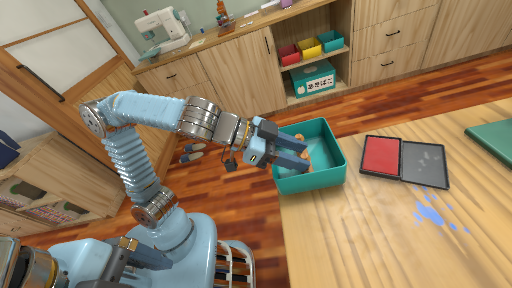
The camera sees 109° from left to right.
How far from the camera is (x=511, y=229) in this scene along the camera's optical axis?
0.911 ft

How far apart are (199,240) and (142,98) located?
0.565 m

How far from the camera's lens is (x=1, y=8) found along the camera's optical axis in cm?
90.2

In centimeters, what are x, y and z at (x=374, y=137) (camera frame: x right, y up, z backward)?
(28.6, 1.6, -44.4)

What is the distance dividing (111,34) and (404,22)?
228.4 centimetres

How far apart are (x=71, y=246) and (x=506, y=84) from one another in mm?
2259

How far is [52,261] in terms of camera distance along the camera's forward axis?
14.2 centimetres

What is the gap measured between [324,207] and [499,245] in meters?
0.243

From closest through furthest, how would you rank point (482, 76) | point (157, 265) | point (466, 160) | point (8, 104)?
1. point (157, 265)
2. point (466, 160)
3. point (8, 104)
4. point (482, 76)

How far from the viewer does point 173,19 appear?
4.526ft

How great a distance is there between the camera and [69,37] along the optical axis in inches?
46.57

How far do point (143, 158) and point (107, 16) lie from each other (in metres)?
1.764

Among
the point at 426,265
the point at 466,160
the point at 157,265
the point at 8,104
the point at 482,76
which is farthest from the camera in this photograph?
the point at 482,76

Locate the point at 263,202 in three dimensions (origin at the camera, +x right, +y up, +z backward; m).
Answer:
(0.050, -0.390, -1.229)

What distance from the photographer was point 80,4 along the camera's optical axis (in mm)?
1297

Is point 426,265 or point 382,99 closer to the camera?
point 426,265

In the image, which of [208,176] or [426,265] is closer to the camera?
[426,265]

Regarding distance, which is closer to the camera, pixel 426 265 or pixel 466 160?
pixel 426 265

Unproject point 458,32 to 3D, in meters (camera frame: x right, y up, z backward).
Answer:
(1.477, 0.813, -1.344)

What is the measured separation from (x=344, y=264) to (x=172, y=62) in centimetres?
159.9

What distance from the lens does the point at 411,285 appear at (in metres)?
0.270

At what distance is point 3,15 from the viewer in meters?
0.903

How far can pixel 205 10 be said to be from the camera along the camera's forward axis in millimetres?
1605
